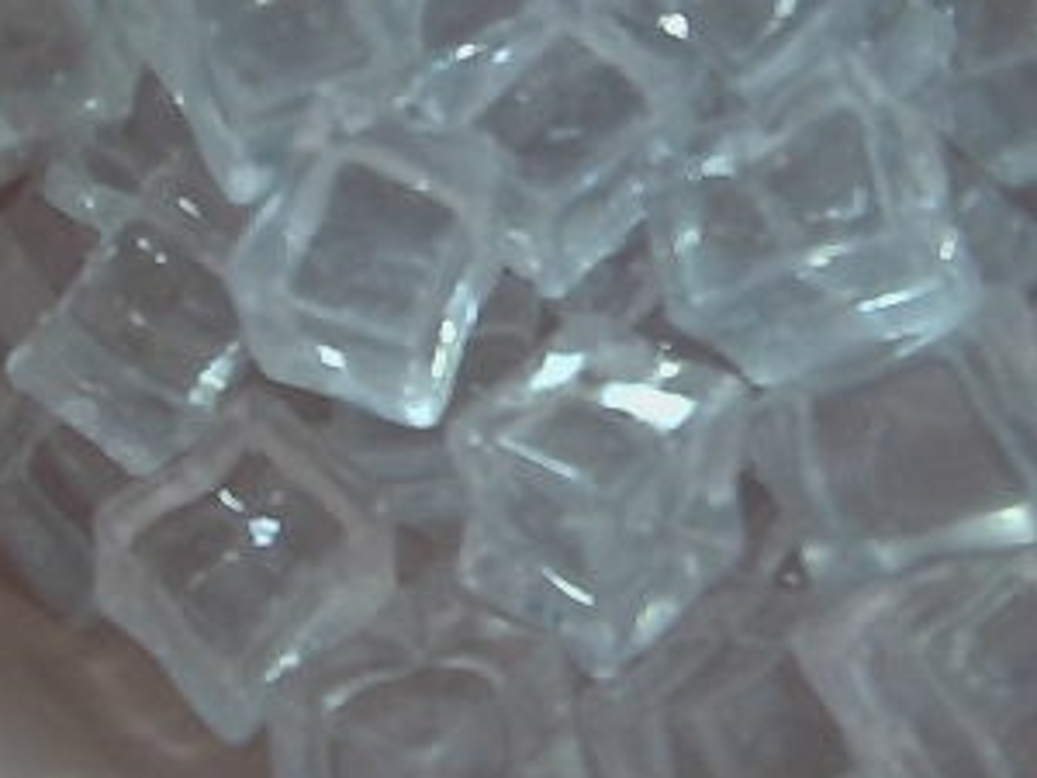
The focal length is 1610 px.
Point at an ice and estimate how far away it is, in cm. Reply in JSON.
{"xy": [240, 561], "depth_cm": 17.7}
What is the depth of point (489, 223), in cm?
17.6
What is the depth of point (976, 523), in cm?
16.2
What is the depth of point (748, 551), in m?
0.175
